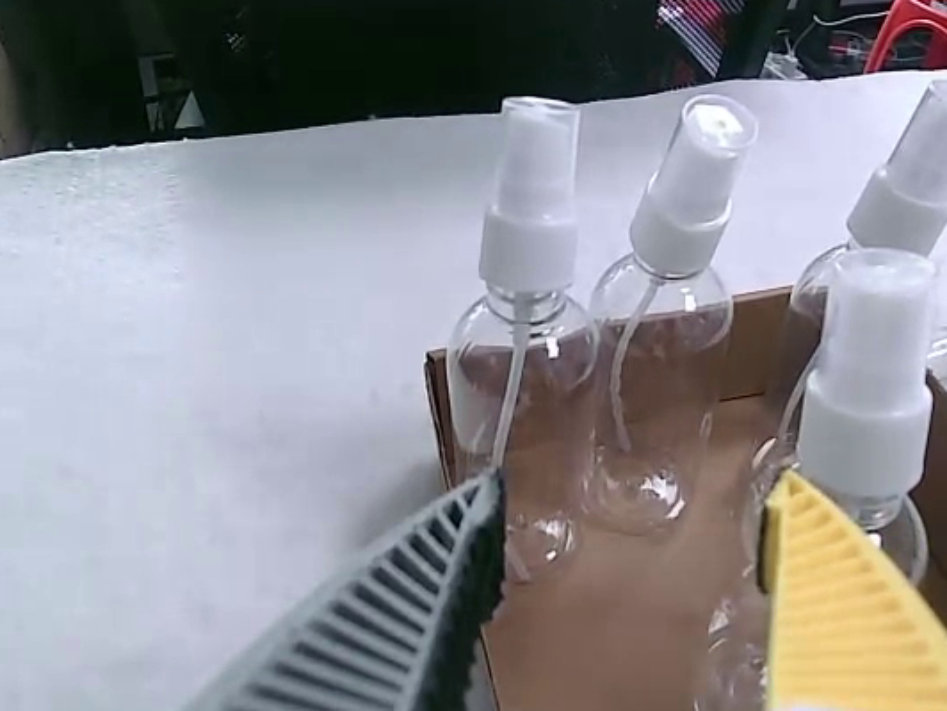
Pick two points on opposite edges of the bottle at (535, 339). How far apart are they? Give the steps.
Physical size ≈ 3.8 cm
Opposite edges: (453, 335), (597, 342)
Size in the image = √((597 - 453)² + (342 - 335)²) = 144 px
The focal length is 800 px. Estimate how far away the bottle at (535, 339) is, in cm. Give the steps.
Depth = focal length · physical size / size in the image = 800 · 3.8 / 144 = 21.1 cm
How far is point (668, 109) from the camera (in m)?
0.52
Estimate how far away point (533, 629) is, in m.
0.26
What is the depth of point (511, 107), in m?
0.18
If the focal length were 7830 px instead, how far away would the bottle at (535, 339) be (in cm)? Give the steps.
Depth = focal length · physical size / size in the image = 7830 · 3.8 / 144 = 206.6 cm
